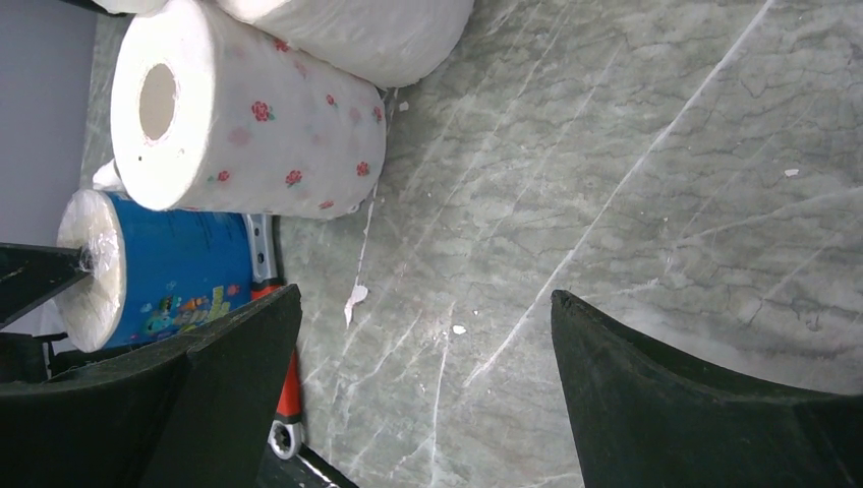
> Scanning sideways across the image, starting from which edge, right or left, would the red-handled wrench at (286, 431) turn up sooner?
Left.
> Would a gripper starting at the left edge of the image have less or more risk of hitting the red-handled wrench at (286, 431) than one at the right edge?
More.
